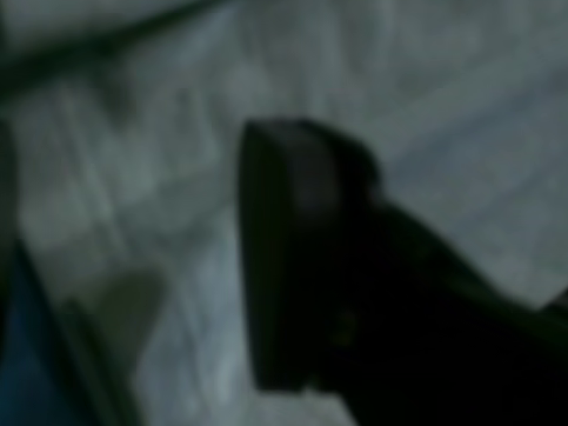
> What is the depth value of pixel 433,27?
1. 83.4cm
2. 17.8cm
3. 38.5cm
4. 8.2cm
2
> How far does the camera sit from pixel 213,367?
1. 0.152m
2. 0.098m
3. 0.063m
1
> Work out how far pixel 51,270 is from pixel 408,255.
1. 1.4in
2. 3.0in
2
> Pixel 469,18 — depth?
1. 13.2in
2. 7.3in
2
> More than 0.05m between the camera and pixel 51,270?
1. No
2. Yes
2
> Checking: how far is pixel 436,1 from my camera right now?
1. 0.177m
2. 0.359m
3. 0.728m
1
